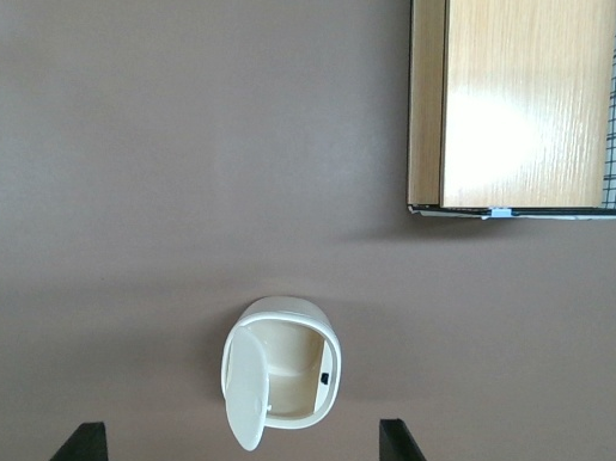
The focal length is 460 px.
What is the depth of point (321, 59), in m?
0.605
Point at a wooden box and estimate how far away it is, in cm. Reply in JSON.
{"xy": [517, 92], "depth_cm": 45.1}
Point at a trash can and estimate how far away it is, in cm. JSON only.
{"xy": [285, 372], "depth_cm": 64.8}
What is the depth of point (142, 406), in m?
0.673
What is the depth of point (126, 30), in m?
0.614
